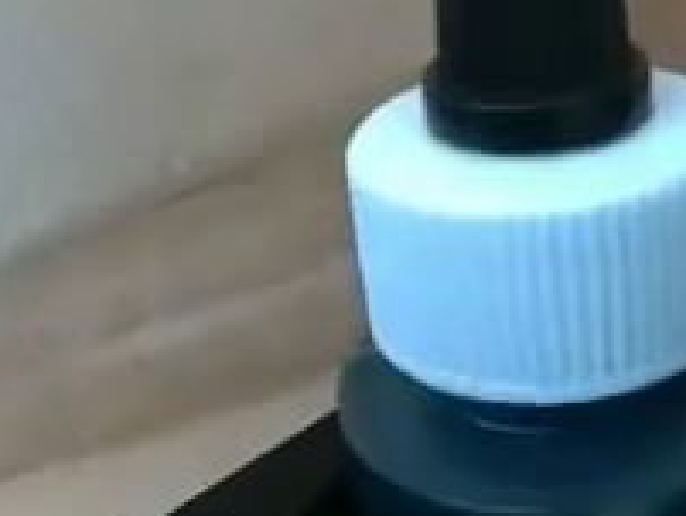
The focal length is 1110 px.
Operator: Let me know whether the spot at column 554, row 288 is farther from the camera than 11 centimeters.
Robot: No
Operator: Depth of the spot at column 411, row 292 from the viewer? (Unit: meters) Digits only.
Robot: 0.071
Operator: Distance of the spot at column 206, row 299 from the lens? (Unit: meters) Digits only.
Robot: 0.096
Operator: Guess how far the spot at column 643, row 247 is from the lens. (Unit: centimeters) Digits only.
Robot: 6.5
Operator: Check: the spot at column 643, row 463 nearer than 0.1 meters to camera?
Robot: Yes
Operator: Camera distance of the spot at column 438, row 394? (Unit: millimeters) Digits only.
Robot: 76
